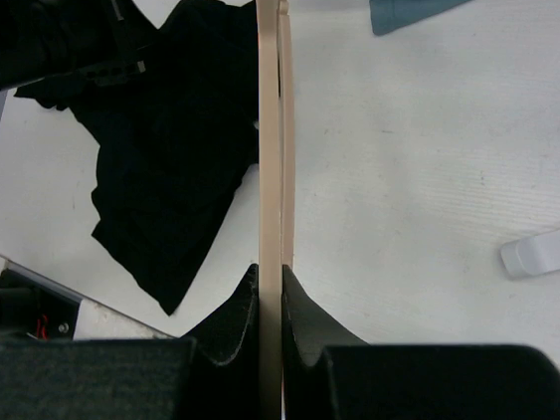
### Depth check: which is nearer the camera, the spot at pixel (56, 292) or the spot at pixel (418, 97)?
the spot at pixel (418, 97)

### What is the distance between the camera and the spot at pixel (466, 179)?
approximately 34.8 cm

### How much larger is the depth of the spot at pixel (209, 101) than that of the spot at pixel (466, 167)?
approximately 7.4 cm

### Range to the spot at pixel (376, 286)?
approximately 37.0 cm

### how far the spot at pixel (209, 101) from the spot at pixel (466, 179)
approximately 27.0 cm

